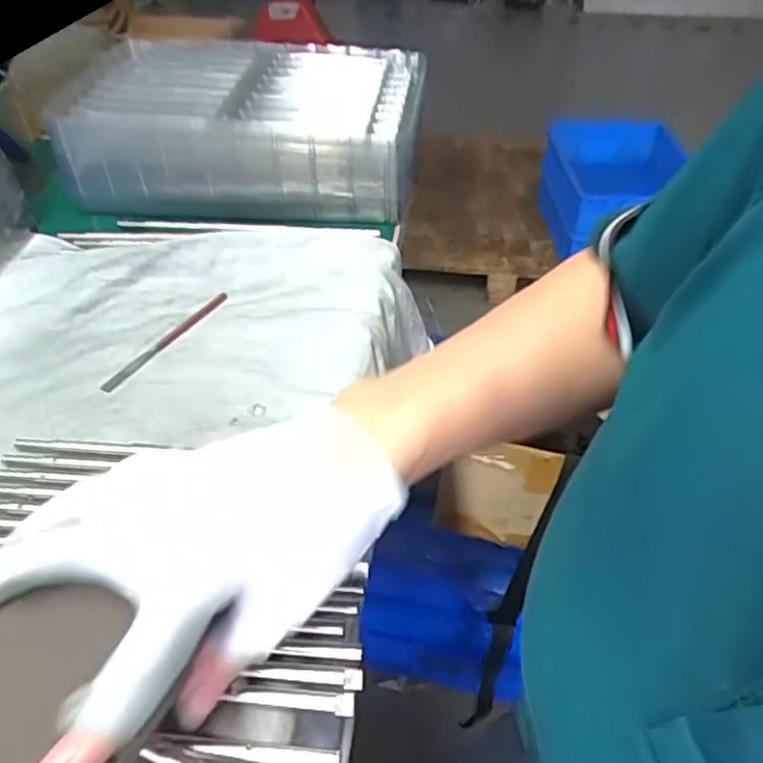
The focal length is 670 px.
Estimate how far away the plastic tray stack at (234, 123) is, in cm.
59.4
